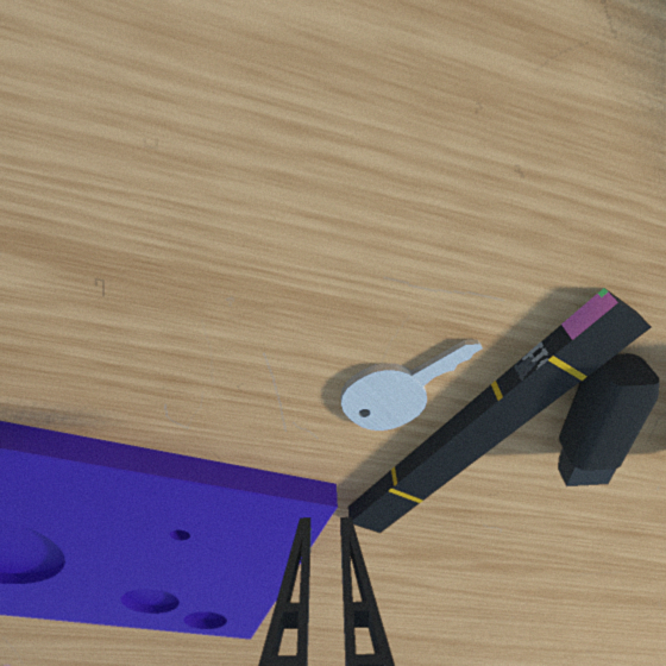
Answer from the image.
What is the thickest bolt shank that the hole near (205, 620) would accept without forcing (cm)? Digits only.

2.0

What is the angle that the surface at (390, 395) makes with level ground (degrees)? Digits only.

0

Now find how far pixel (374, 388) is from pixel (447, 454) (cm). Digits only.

3.9

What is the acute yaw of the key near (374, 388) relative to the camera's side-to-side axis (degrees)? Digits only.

39

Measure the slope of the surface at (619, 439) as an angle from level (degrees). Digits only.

0

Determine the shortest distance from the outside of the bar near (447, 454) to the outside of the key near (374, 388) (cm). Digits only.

1.3

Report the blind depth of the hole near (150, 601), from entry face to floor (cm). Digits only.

0.4

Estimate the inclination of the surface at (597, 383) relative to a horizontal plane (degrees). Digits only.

90

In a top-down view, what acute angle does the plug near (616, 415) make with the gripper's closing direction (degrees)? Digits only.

87

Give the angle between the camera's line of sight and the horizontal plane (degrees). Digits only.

52

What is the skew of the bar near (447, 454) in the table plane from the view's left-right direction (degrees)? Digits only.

56

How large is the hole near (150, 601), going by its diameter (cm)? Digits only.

2.5

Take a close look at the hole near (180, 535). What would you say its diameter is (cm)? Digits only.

0.8

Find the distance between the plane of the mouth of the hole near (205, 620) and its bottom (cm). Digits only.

0.5

